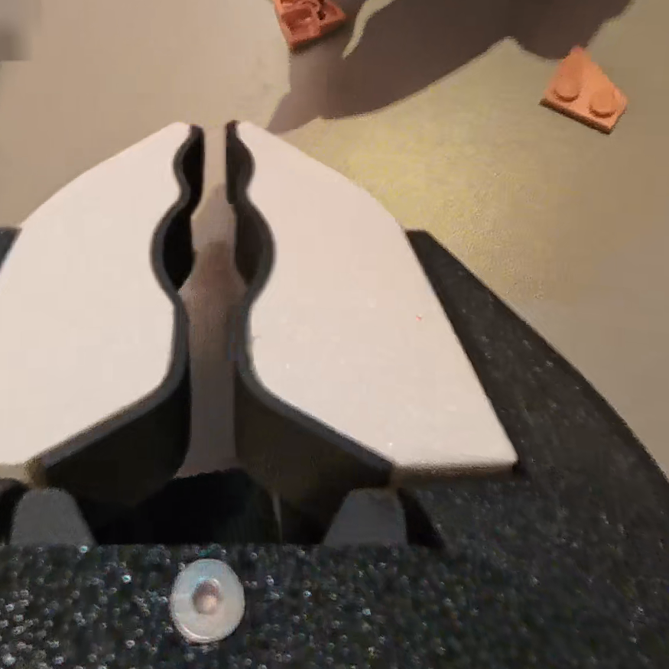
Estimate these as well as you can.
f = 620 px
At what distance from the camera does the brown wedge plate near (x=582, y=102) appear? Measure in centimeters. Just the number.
14.6
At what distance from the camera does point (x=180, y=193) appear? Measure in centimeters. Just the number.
9.6
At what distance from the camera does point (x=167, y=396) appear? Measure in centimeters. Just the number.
7.1
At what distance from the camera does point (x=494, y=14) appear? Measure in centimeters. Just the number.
15.1
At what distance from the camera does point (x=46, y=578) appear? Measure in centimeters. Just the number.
5.3
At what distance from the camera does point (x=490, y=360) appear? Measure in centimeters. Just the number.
8.2
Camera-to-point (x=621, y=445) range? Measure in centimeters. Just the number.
7.7
